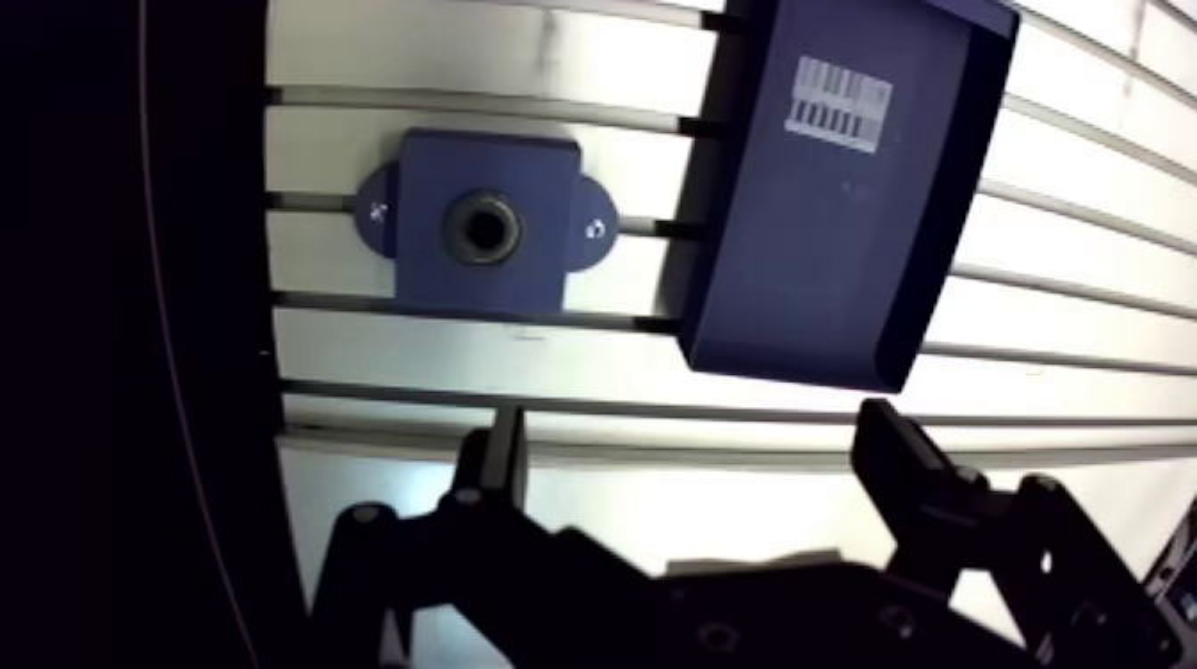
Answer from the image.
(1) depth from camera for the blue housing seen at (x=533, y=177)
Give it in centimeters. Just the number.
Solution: 27.5
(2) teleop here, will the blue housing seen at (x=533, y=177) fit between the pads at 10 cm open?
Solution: Yes.
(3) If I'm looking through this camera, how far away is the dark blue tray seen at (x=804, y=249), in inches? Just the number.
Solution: 12.6
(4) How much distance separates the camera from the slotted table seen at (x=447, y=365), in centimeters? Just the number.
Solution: 33.9
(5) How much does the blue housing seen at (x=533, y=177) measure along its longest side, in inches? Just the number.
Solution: 4.7
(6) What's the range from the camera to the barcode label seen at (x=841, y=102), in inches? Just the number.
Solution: 11.2
